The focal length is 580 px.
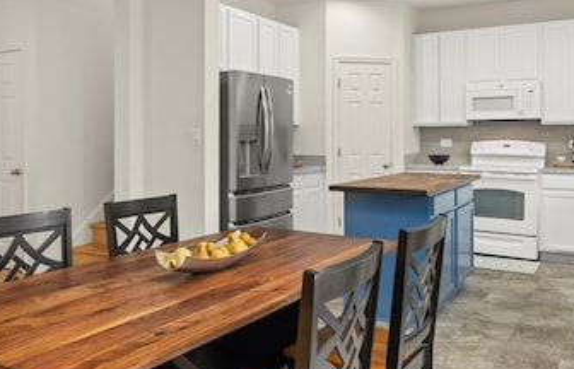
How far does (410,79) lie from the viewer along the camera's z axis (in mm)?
6411

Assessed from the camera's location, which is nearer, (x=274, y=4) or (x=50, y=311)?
(x=50, y=311)

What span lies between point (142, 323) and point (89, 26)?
479 cm

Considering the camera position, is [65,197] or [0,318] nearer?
[0,318]

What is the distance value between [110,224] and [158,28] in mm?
2473

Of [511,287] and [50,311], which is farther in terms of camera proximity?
[511,287]

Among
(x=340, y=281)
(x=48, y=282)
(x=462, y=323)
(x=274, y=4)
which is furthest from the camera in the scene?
(x=274, y=4)

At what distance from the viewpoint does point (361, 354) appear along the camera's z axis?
1666 millimetres

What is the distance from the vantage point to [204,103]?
4310mm

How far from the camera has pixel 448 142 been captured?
261 inches

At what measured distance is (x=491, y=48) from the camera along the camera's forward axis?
6025 millimetres

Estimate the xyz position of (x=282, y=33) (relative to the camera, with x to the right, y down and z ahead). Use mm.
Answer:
(-41, -1538, 5766)

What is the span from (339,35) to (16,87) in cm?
327

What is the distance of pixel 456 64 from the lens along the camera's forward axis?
20.4 ft

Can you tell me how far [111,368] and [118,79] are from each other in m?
3.75

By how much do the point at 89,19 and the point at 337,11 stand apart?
8.39 feet

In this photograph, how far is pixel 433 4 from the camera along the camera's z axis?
248 inches

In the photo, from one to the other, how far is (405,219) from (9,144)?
3806mm

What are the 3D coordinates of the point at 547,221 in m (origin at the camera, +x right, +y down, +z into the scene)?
(2.52, 0.35, 5.57)

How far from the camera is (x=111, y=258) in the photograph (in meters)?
2.32

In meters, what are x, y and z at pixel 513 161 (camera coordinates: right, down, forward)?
(2.30, -0.24, 5.83)

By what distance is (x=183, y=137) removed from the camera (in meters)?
4.45

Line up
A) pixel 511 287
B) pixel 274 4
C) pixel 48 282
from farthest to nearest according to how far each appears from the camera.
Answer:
pixel 274 4
pixel 511 287
pixel 48 282
